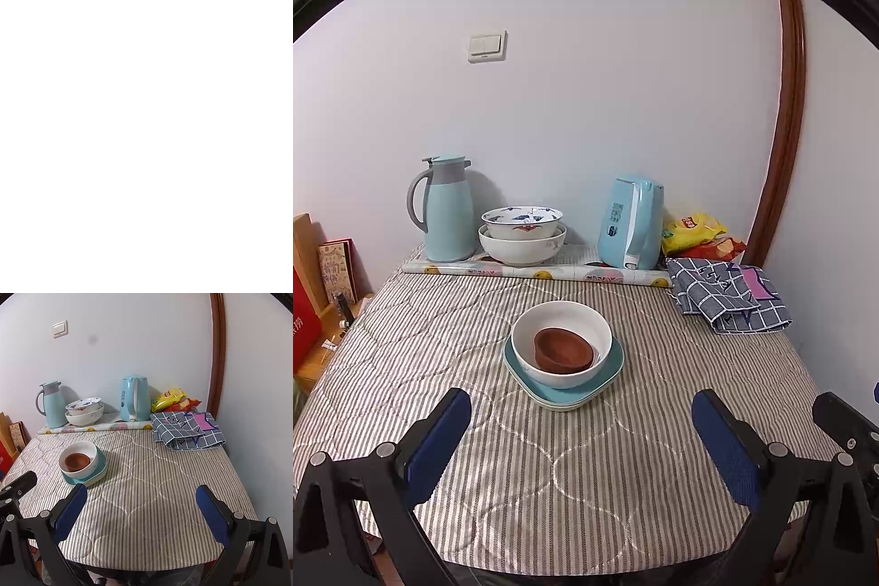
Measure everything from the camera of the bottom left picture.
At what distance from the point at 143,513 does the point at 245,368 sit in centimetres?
63.6

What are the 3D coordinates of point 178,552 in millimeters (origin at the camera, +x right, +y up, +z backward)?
(70, -235, -214)

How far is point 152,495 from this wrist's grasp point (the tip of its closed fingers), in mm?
233

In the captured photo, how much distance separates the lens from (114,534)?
248mm

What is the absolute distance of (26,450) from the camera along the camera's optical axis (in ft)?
1.554

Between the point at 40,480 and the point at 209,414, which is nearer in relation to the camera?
the point at 40,480

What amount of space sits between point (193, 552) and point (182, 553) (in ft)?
0.082

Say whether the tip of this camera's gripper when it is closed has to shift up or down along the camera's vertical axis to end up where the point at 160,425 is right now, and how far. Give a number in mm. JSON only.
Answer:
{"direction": "up", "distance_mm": 96}

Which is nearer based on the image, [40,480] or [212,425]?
[40,480]

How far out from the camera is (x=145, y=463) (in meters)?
0.429

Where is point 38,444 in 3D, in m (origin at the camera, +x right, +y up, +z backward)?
(-0.508, -0.015, -0.513)

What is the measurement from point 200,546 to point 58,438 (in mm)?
665

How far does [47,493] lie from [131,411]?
16.97 inches

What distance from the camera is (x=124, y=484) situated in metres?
0.364

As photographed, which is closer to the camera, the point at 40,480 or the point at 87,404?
the point at 40,480

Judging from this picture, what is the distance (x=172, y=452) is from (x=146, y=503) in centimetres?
21.0

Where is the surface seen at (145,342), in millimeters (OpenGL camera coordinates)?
(-1, 470, -550)

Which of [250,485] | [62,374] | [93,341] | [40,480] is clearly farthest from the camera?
[62,374]

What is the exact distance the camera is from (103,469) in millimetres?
354

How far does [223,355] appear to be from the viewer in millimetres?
529

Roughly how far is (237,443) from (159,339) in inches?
24.28

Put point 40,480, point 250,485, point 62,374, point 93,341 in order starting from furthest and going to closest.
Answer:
point 62,374 > point 93,341 > point 250,485 > point 40,480

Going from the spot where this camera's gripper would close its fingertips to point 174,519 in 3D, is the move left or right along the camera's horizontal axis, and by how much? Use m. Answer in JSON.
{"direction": "right", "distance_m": 0.070}

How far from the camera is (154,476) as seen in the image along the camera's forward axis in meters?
0.386

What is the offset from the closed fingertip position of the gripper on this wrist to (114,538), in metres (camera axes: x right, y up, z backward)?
(-0.065, -0.173, -0.113)

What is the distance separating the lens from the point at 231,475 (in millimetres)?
382

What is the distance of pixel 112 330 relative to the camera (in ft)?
1.629
